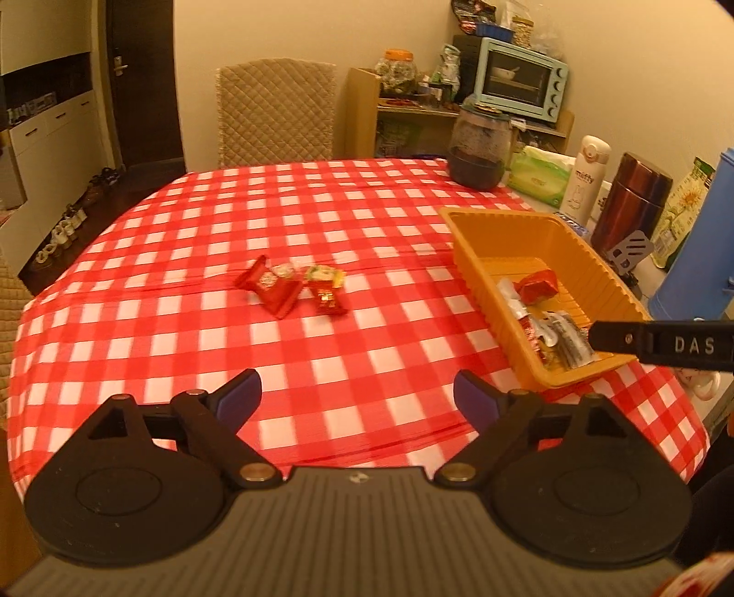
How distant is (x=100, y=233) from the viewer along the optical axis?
5.807 ft

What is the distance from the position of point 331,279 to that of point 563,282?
1.067ft

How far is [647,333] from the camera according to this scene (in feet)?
0.432

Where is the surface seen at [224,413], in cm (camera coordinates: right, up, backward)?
(-4.3, -4.0, -10.0)

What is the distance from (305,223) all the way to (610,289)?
0.436m

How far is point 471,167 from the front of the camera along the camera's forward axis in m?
0.612

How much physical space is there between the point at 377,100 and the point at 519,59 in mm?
644

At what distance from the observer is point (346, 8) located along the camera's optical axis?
3.393ft

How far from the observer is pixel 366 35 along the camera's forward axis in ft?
3.693

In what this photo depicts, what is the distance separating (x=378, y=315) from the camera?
0.364m

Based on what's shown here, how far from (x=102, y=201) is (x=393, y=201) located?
2.621 metres

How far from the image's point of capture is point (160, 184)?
2293mm

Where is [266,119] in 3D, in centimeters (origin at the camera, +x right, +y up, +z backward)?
(-32.4, 60.9, -108.6)

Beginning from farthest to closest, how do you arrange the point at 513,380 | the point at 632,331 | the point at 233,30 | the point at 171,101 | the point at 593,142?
the point at 171,101, the point at 233,30, the point at 593,142, the point at 513,380, the point at 632,331

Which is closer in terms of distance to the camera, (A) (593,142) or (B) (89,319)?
(B) (89,319)

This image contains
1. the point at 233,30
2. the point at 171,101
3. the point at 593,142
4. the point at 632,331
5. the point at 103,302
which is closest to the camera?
the point at 632,331

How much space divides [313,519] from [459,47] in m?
1.543

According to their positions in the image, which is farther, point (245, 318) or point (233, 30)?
point (233, 30)

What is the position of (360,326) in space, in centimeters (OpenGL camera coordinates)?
(0.3, -3.8, -35.0)

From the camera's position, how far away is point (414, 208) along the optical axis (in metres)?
0.553

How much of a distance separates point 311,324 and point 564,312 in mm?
297

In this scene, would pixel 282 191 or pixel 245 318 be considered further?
pixel 282 191

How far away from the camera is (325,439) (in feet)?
0.833
